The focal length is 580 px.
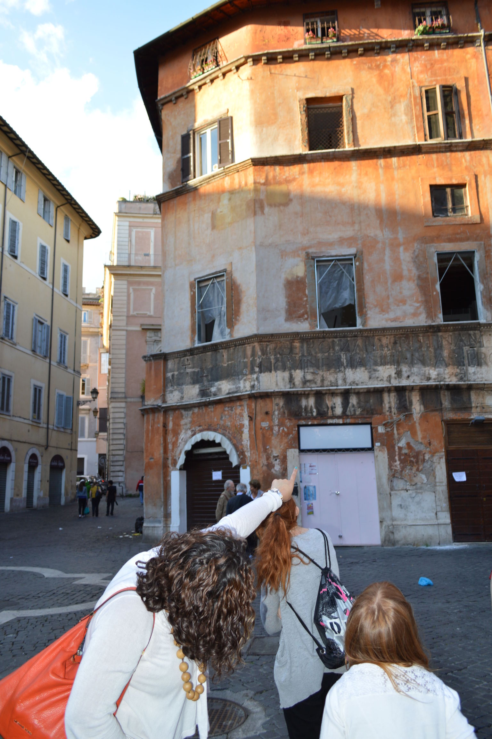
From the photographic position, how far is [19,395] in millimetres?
27203

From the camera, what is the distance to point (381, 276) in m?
14.0

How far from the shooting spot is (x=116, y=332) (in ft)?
126

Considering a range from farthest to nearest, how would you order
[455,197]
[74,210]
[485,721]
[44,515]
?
[74,210] > [44,515] > [455,197] > [485,721]

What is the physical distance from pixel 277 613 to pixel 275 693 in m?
2.04

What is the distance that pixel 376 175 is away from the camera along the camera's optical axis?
14.5 m

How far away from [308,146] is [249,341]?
18.1 feet

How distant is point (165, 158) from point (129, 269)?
22.3 m

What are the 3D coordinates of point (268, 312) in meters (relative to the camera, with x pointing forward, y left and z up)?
(14.11, -0.54, 1.40)

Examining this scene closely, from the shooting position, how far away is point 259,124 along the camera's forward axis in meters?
15.1

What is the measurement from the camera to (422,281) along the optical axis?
1391 centimetres

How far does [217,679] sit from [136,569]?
0.68 m

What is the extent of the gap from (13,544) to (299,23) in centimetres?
1594

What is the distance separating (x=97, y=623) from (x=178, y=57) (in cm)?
1826

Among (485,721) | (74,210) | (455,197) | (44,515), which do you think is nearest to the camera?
(485,721)

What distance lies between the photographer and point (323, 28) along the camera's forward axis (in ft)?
50.5

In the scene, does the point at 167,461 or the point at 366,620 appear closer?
the point at 366,620

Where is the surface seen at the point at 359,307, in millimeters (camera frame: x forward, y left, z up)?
(13961, -2728, 1485)

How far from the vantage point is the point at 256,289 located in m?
14.2

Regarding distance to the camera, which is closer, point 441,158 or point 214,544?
point 214,544

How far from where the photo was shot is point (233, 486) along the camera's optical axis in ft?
38.4

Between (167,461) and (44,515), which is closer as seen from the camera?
(167,461)

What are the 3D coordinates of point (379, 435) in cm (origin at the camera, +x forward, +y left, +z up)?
(1313, -302, -149)
